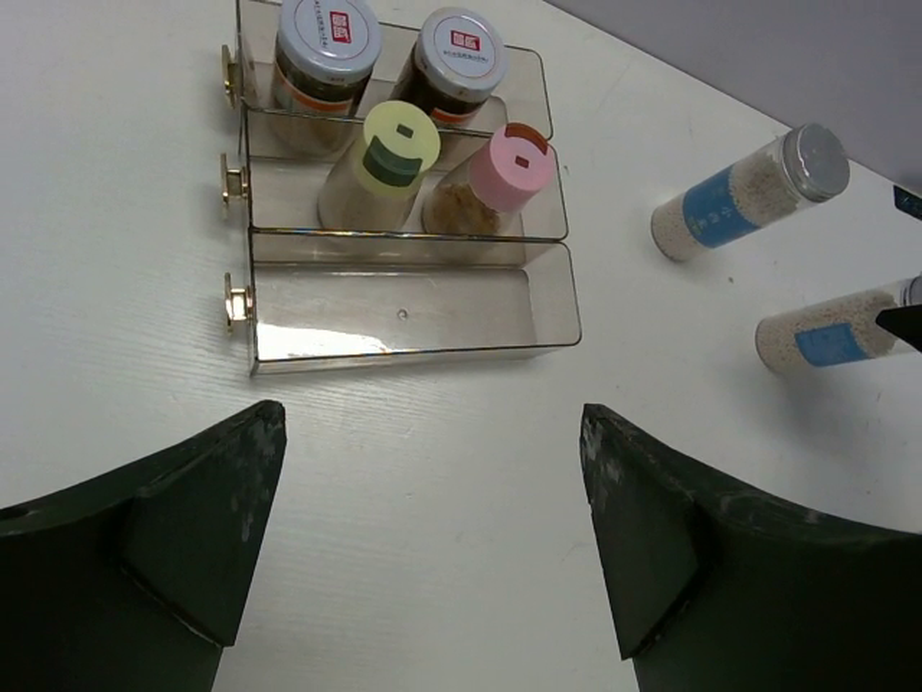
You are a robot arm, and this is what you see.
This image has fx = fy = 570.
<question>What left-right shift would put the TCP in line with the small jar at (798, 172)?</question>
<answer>Roughly 25.5cm to the right.</answer>
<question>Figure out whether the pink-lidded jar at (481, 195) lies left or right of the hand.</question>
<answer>Should be right.</answer>
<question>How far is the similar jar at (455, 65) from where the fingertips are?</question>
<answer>Around 29.3cm, I'd say.</answer>
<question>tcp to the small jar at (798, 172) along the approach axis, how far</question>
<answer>27.6cm forward.</answer>
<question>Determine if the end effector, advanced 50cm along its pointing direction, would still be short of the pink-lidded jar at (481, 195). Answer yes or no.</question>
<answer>No.</answer>
